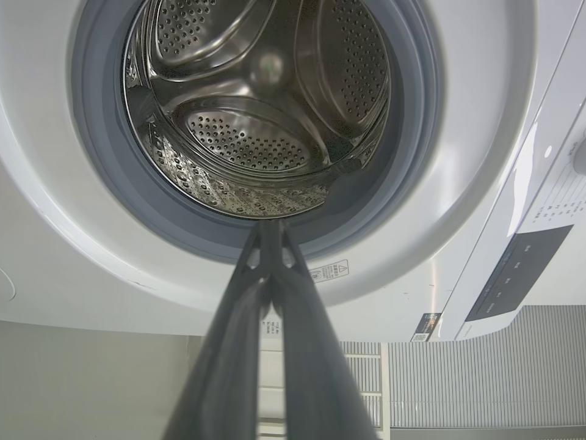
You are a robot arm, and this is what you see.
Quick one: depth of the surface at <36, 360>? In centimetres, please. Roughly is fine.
About 59 centimetres.
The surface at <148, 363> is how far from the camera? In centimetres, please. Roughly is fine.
About 110 centimetres.
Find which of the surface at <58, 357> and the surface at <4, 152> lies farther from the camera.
The surface at <58, 357>.
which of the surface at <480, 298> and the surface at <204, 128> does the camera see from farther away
The surface at <204, 128>.
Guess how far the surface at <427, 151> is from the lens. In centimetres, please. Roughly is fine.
About 30 centimetres.
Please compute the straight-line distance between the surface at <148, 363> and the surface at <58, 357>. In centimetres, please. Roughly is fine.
About 50 centimetres.
